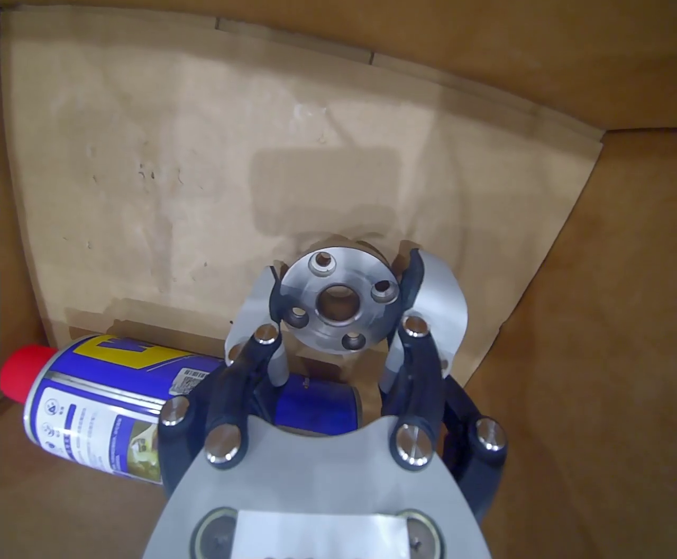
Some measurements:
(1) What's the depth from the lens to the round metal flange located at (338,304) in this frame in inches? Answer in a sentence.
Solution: The camera is 4.5 in from the round metal flange located at (338,304).
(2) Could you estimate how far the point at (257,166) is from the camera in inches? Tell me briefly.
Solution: Roughly 4.5 in.
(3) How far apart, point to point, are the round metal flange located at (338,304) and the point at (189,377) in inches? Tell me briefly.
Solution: Estimated: 3.2 in.
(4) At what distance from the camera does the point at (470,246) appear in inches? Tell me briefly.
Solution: 4.8 in or so.
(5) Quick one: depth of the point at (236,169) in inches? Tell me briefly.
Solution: About 4.5 in.
